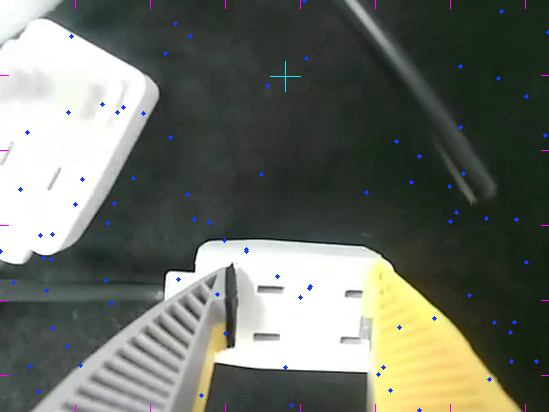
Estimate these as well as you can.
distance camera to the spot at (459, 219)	14.1 centimetres
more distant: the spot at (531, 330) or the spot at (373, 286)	the spot at (531, 330)
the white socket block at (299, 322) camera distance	13.2 centimetres
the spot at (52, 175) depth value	11.2 centimetres
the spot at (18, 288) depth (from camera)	13.3 centimetres
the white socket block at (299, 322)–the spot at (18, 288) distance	7.4 centimetres
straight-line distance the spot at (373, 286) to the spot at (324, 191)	3.0 centimetres
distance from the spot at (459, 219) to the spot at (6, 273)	12.0 centimetres
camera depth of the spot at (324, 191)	13.6 centimetres
